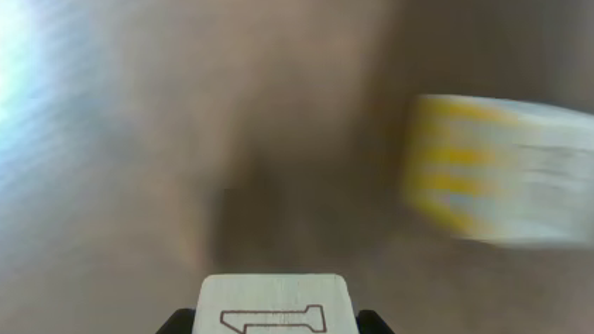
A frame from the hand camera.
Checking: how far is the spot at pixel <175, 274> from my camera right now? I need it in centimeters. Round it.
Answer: Close to 12 centimeters.
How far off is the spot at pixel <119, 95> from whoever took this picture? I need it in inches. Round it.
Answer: About 4 inches.
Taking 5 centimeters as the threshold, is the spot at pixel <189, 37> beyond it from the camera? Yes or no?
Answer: yes
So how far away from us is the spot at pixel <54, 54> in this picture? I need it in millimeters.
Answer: About 96 millimeters.
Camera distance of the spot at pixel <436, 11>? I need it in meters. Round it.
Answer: Maybe 0.12 meters.
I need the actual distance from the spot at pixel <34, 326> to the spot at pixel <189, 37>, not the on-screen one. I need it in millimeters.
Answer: My estimate is 84 millimeters.
